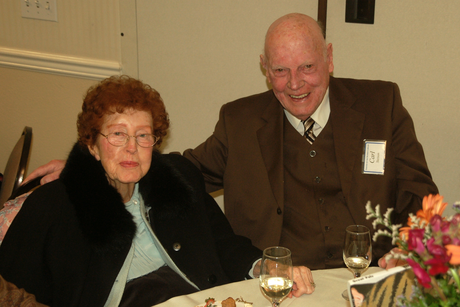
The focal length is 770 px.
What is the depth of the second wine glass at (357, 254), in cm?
185.0
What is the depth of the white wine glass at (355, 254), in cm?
185.0
